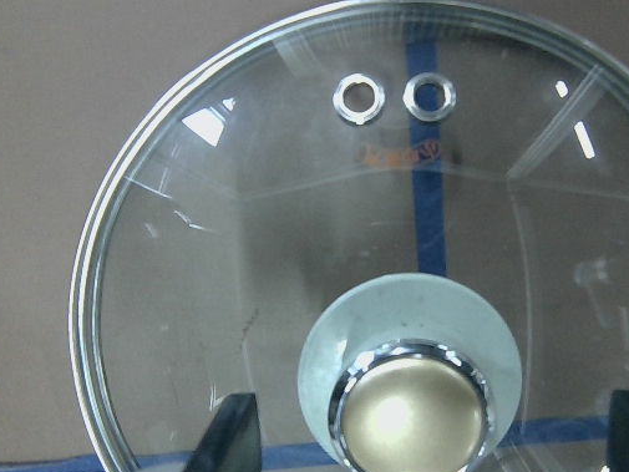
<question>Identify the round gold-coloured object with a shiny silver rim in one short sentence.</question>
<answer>It is the knob of a clear lid.</answer>
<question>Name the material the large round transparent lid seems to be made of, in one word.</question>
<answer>Glass</answer>
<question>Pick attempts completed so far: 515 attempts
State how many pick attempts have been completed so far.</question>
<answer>515 attempts</answer>
<question>sideways offset the beige knob at <412, 412> vs gripper</question>
<answer>0.2 inches to the left</answer>
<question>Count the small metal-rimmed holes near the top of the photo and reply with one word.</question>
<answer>Two</answer>
